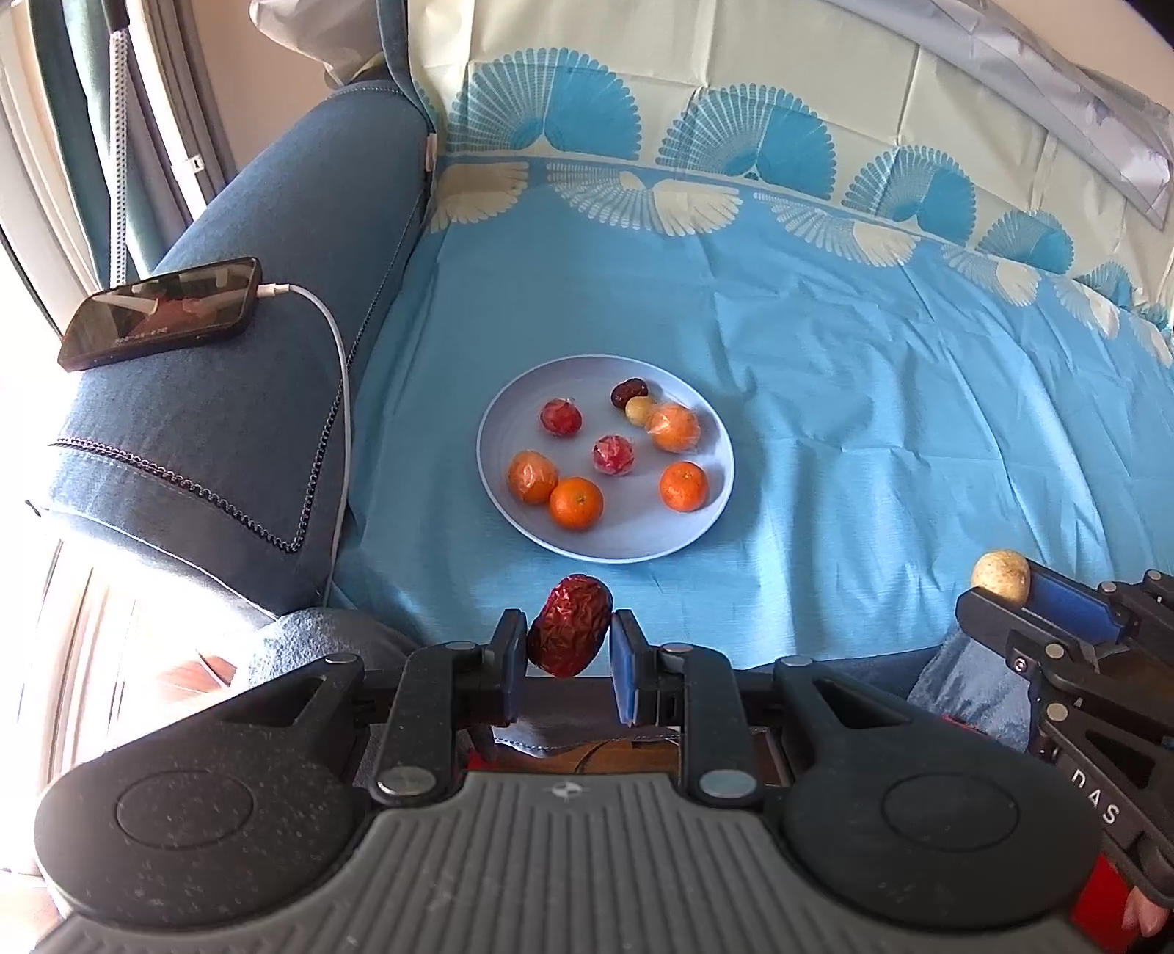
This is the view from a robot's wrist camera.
Looking at the gripper camera image, is the plate at x=637, y=528 wider than 0.3m?
no
The direction from the wrinkled red date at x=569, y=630 to the phone in the image: down or up?
up
Moving the phone so it sits at the wrinkled red date: farther from the camera, or closer to the camera?
closer
Horizontal direction for moving the wrinkled red date to the phone? (left/right)
left
The phone stays where it is. Does the plate at x=637, y=528 need to be moved left or right to reach it?
left
